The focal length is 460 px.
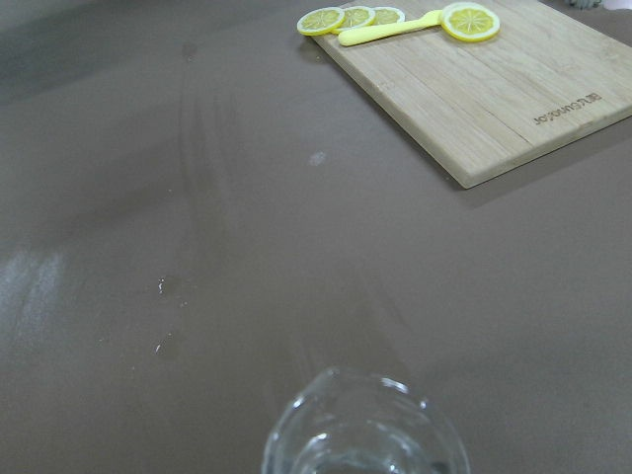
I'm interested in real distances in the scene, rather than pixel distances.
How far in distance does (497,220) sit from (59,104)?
498mm

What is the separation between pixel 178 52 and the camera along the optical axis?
22.79 inches

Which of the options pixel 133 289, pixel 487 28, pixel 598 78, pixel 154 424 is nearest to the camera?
pixel 154 424

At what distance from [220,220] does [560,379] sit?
0.893 feet

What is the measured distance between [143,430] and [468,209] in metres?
0.279

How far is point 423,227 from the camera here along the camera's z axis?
356mm

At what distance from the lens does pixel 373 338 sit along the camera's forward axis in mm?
303

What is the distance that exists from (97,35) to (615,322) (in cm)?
69.7

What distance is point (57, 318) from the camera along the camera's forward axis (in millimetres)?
341

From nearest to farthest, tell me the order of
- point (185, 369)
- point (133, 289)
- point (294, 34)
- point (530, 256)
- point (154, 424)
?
point (154, 424), point (185, 369), point (530, 256), point (133, 289), point (294, 34)

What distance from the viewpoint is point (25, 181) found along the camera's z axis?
45.0cm

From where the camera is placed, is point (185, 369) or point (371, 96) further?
point (371, 96)

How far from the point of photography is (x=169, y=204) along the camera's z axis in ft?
1.330

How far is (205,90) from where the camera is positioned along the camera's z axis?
0.516 m

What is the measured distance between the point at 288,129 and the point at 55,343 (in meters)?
0.273

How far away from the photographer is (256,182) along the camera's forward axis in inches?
16.18

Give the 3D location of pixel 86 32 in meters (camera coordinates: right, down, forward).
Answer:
(-0.329, -0.290, 0.648)

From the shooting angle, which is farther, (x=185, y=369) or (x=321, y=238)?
(x=321, y=238)

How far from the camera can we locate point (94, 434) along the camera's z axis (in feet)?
0.929

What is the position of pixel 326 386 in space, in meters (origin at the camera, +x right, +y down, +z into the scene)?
(0.006, 0.094, 0.283)

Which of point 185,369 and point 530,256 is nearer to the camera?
point 185,369

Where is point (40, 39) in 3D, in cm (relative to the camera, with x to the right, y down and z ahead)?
(-39.8, -28.3, 65.4)

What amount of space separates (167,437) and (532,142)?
349mm
